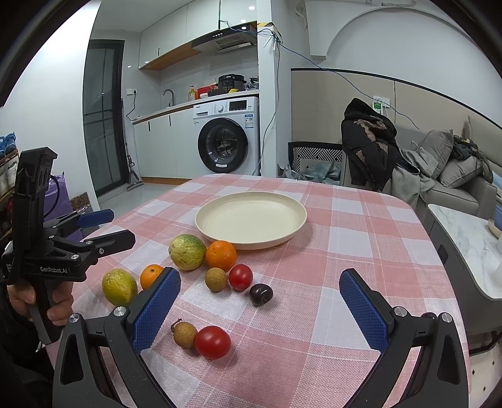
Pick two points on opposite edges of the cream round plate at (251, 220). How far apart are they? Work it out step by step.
Physical size ≈ 19.4 cm
Edge pixels: (195, 220), (305, 220)
Apparent size = 305 - 195 = 110 px
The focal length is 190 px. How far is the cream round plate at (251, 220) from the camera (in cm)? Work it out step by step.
Distance = focal length * physical size / apparent size = 190 * 19.4 / 110 = 33.5 cm
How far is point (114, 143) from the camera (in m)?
2.028
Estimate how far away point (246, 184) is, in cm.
57.4
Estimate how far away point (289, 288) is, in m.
0.218
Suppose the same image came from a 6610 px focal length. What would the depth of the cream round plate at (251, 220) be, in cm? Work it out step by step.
Distance = focal length * physical size / apparent size = 6610 * 19.4 / 110 = 1165.8 cm
